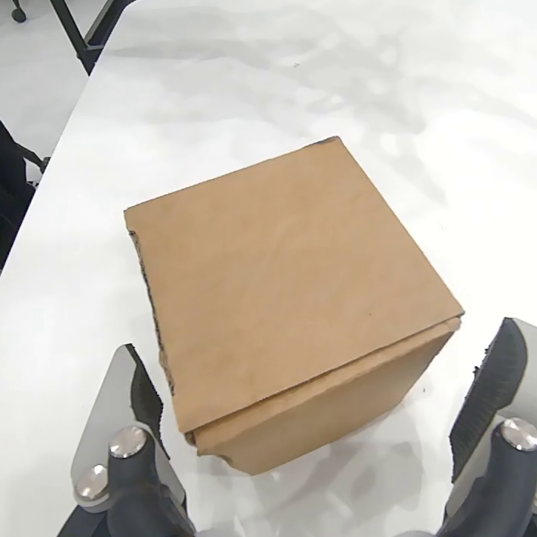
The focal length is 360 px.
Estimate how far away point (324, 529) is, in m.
0.15
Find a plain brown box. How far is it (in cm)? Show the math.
Position in the image: (283, 304)
Edges: (159, 352), (428, 260)
Span in the image = sqrt((428 - 159)^2 + (352 - 260)^2) = 284 px
Real span: about 8.0 cm
Depth = focal length * real span / span in the image = 360 * 8.0 / 284 = 10.1 cm
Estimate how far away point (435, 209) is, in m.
0.23
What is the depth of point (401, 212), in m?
0.23
